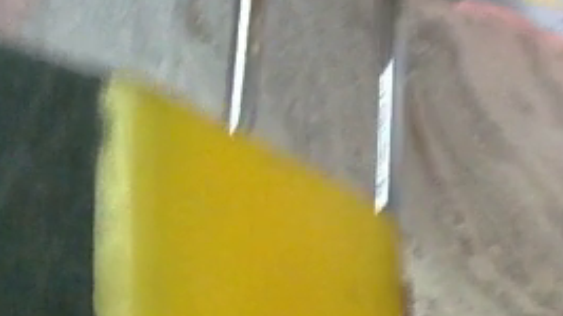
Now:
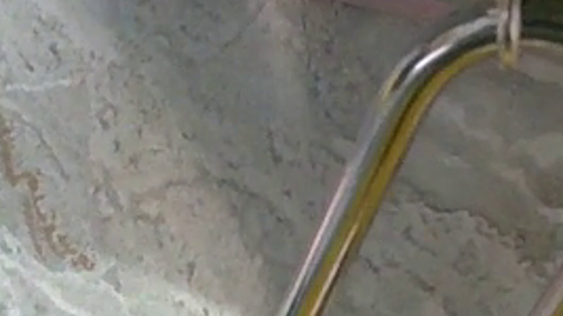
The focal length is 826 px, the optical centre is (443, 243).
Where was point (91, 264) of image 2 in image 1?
[209, 40]
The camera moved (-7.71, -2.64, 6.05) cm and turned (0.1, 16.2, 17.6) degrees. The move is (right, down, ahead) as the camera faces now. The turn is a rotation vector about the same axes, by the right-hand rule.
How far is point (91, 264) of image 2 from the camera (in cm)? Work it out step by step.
Match in image 1: (209, 40)
Lens distortion: small
With the camera's turn undone = (209, 40) rotated by (-0.1, -16.2, -17.6) degrees = (-131, 143)
Disparity in x = -131 - 91 = -222 px
Pixels from centre = -131 - 443 = -574 px
Depth = (focal length * move right - pixels from centre * move ahead) / disparity = (826 * (-7.71) - (-574) * 6.05) / (-222) = (-6368.46 - (-3472.7)) / (-222) = -2895.76 / (-222) = 13.0 cm
